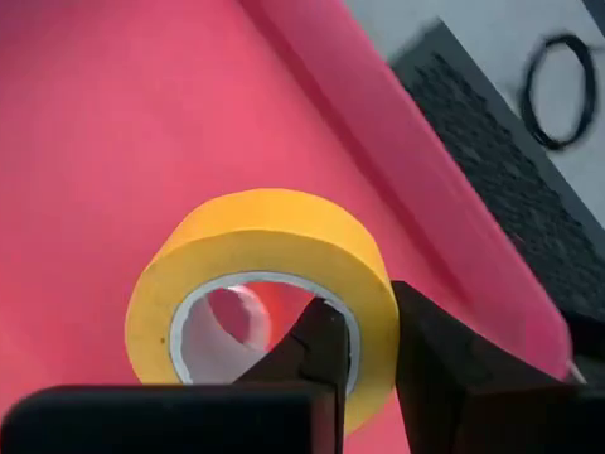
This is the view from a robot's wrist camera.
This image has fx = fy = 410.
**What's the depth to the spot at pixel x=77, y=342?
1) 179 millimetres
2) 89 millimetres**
1)

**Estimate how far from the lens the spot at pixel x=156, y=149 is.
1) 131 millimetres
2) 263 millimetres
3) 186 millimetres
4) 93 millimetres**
3)

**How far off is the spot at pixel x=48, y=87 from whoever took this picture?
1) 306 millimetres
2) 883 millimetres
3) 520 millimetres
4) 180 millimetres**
4)

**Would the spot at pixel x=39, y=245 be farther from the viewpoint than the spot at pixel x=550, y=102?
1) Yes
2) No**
2)

